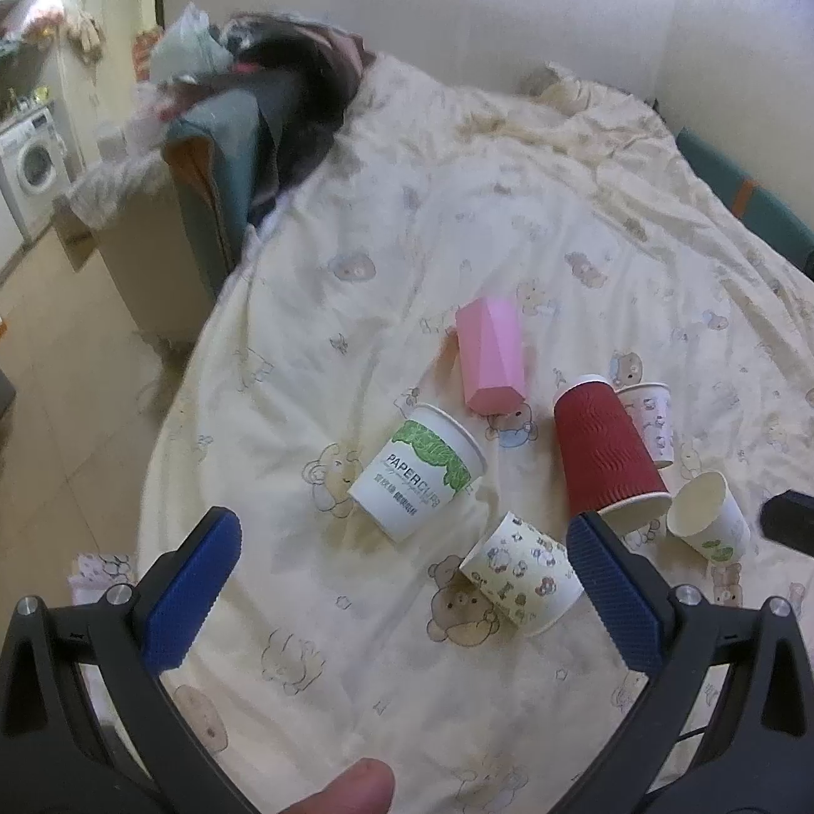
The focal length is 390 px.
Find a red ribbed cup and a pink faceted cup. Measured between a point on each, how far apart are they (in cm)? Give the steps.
Red ribbed cup: at (610, 473), depth ≈ 24.9 cm
Pink faceted cup: at (488, 329), depth ≈ 33.7 cm
Offset across the image ≈ 13.9 cm
Depth offset = 33.7 - 24.9 = 8.8 cm
Distance = √(offset across the image² + depth offset²) = √(13.9² + 8.8²) = 16.5 cm
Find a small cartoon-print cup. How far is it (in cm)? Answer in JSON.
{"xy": [516, 566], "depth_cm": 21.8}
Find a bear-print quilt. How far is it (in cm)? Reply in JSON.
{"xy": [342, 642], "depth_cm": 22.5}
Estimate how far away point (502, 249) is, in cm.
48.6
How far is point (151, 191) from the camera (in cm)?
49.6
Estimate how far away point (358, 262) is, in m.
0.40
